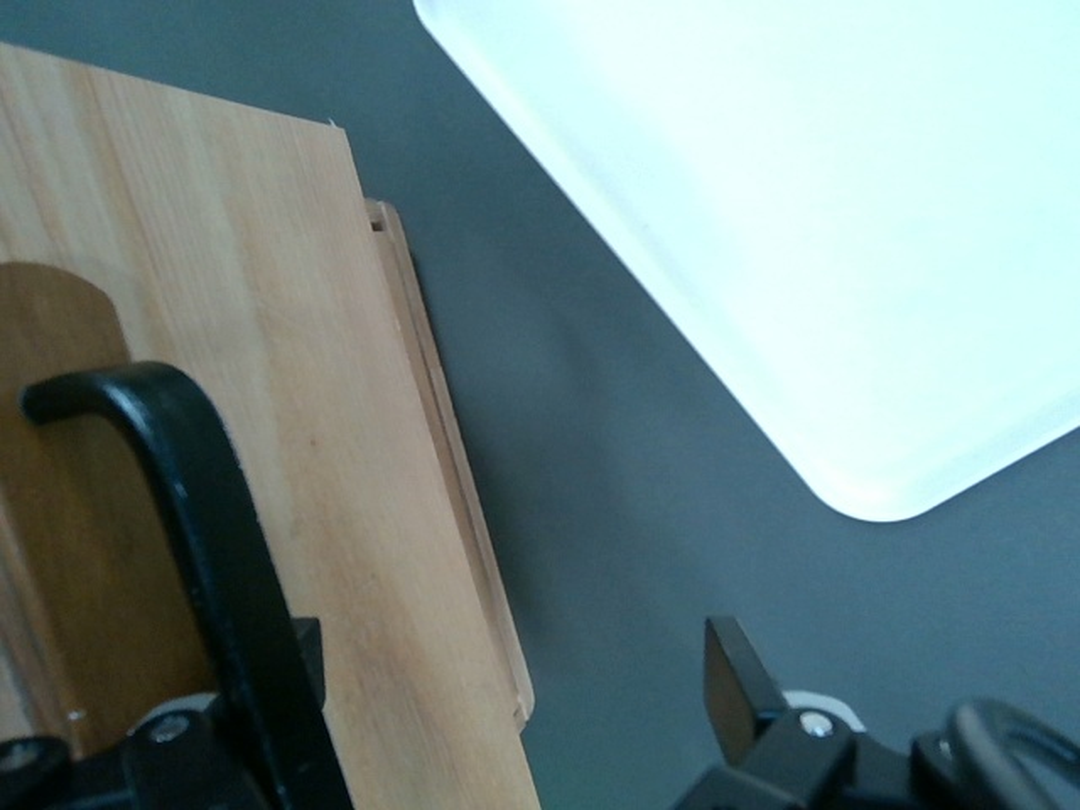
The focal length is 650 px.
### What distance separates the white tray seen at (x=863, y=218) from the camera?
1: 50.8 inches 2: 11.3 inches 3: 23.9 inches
2

